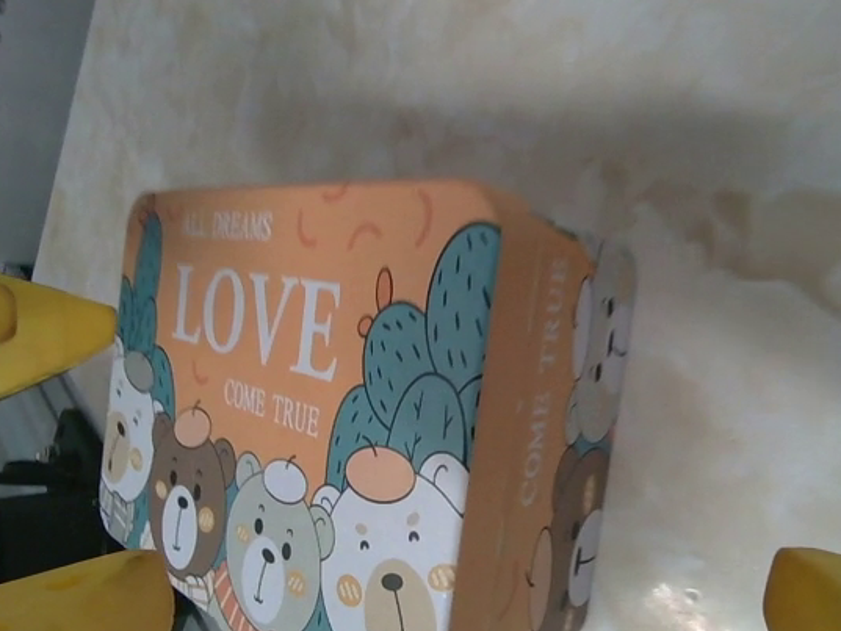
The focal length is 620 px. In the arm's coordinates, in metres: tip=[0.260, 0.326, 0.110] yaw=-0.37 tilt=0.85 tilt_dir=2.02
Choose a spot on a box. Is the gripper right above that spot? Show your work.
Box: pixel (356, 436)
Where the gripper would land: (694, 501)
Gap right in the image ≈ -0.051 m
Gap up in the image ≈ 0.019 m
Image right, in the arm's axes = (cos(yaw), sin(yaw)) = (cos(-0.37), sin(-0.37)) = (0.932, -0.362)
Image up, in the arm's axes = (-sin(yaw), cos(yaw)) = (0.362, 0.932)
Move = gap right × image right + gap up × image up = -0.051 × (0.932, -0.362) + 0.019 × (0.362, 0.932) = (-0.041, 0.036) m
Target = tip + move = (0.260, 0.326) + (-0.041, 0.036) = (0.219, 0.362) m
Distance to move = √((-0.041)² + 0.036²) = 0.055 m
Lined up (within 0.02 m)? 0.055 ≥ 0.02, so no
